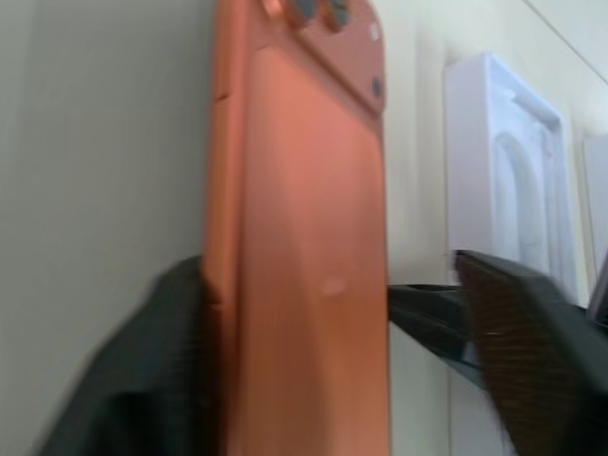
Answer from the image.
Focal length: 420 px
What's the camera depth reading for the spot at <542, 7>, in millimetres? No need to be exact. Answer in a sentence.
The camera sees the spot at <542, 7> at a depth of 307 mm.

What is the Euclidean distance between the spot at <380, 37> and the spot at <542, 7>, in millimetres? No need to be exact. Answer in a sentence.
The 3D distance between the spot at <380, 37> and the spot at <542, 7> comes to 238 mm.

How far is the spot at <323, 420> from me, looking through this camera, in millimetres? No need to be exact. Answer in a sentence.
The spot at <323, 420> appears at a camera distance of 103 mm.

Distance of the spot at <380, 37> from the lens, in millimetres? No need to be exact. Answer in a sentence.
Seen from the camera, the spot at <380, 37> lies at a depth of 149 mm.

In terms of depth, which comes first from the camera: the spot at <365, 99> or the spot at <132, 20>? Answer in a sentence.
Between the spot at <365, 99> and the spot at <132, 20>, the one that comes first in depth is the spot at <132, 20>.

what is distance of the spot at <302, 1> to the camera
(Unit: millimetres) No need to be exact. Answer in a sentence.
In camera coordinates, the spot at <302, 1> has a depth of 103 mm.

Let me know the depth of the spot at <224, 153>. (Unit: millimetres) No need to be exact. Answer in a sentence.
From the viewpoint of this photo, the spot at <224, 153> is 82 mm away.

